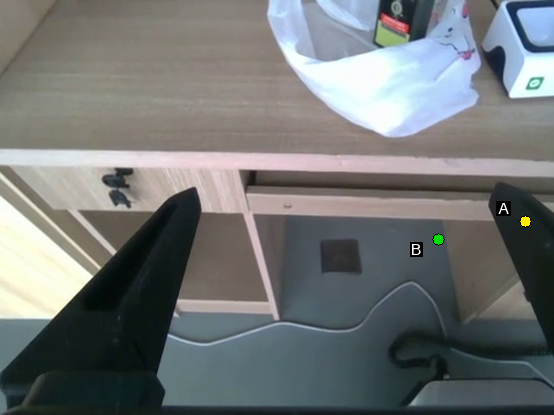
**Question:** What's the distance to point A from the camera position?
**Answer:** 0.102 meters

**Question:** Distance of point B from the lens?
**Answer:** 1.133 meters

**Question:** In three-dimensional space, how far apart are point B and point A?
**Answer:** 1.119 meters

